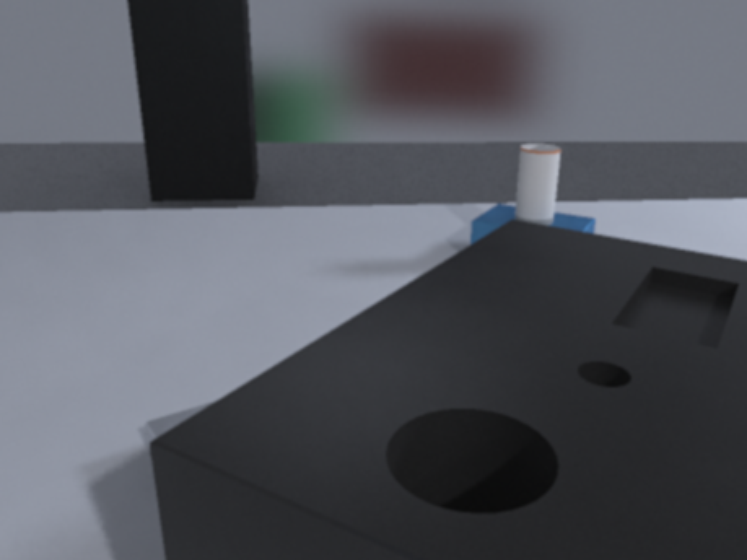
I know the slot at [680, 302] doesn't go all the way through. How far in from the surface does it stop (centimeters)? approx. 0.4 centimetres
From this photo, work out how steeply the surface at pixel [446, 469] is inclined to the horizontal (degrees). approx. 90 degrees
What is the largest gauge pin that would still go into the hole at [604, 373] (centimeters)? approx. 1.0 centimetres
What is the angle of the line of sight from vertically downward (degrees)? approx. 68 degrees
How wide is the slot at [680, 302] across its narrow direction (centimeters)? approx. 2.1 centimetres
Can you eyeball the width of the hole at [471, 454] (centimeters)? approx. 2.5 centimetres
